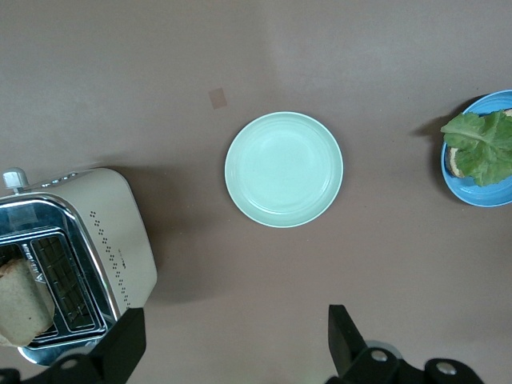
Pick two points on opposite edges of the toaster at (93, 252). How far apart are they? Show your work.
Actual size ≈ 17.9 cm
Edge pixels: (30, 266), (148, 241)
Size in pixels = √((148 − 30)² + (266 − 241)²) = 121 px
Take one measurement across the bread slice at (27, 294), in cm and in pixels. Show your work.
Actual size ≈ 10.5 cm
Edge pixels: (27, 262), (27, 344)
Size in pixels = 344 − 262 = 82 px
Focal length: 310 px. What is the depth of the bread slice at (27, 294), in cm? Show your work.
Distance from the camera = focal length × actual size / size in pixels = 310 × 10.5 / 82 = 39.7 cm
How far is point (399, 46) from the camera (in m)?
0.492
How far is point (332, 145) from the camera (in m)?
0.519
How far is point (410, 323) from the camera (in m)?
0.641
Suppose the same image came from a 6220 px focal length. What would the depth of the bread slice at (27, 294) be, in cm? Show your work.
Distance from the camera = focal length × actual size / size in pixels = 6220 × 10.5 / 82 = 796.5 cm
